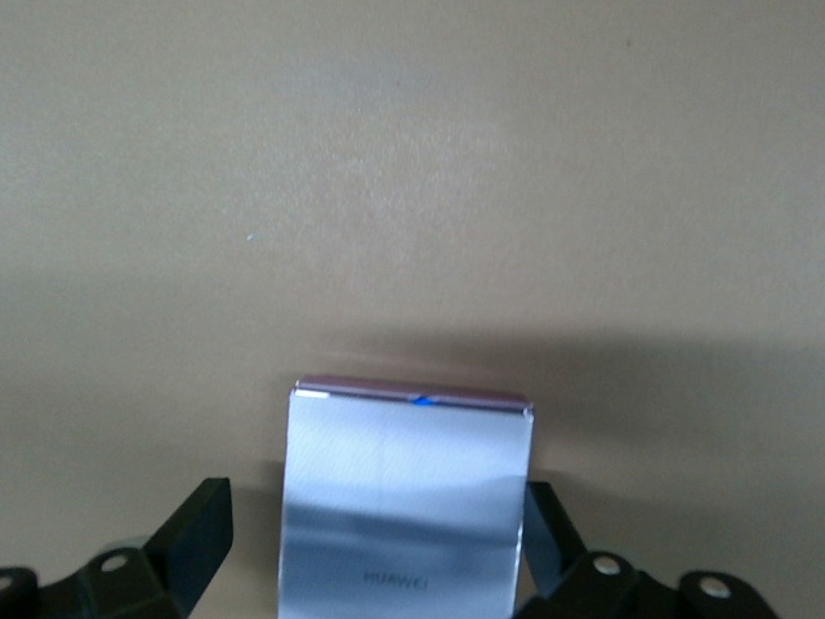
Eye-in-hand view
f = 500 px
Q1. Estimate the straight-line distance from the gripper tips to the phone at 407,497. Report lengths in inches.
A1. Roughly 0.5 in.

